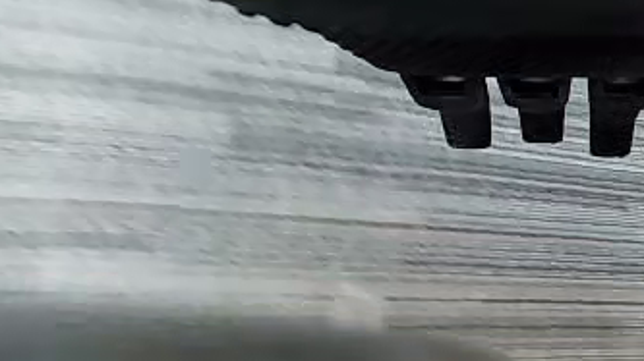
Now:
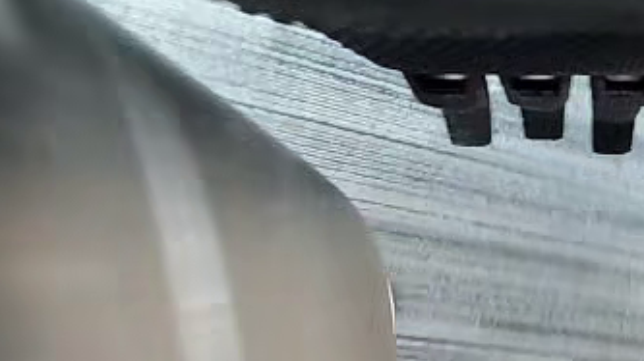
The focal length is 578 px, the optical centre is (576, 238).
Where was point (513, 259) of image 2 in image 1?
[532, 335]
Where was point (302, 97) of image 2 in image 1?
[271, 191]
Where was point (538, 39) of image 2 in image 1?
on the gripper
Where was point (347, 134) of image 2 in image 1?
[327, 225]
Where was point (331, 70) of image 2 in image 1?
[300, 156]
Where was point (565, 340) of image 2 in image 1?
out of view
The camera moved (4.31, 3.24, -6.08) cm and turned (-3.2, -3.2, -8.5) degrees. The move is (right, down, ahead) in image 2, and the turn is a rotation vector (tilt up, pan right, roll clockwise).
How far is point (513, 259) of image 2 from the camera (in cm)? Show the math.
Same point in image 1: (532, 335)
Lens distortion: small
Without the rotation = (532, 335) rotated by (3.2, 3.2, 8.5) degrees = (553, 297)
Shift in x = 553 − 513 = 40 px
Pixels from centre = 553 − 576 = -23 px
Depth = (focal length × move right − pixels from centre × move ahead) / shift = (578 × 4.31 − (-23) × (-6.08)) / 40 = (2491.18 − 139.84) / 40 = 2351.34 / 40 = 58.8 cm
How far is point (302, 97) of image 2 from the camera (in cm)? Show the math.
Same point in image 1: (271, 191)
Lens distortion: small
Without the rotation = (271, 191) rotated by (3.2, 3.2, 8.5) degrees = (321, 119)
Shift in y = 119 − 97 = 22 px
Pixels from centre = 119 − 238 = -119 px
Depth = (focal length × move down − pixels from centre × move ahead) / shift = (578 × 3.24 − (-119) × (-6.08)) / 22 = (1872.72 − 723.52) / 22 = 1149.2 / 22 = 52.2 cm
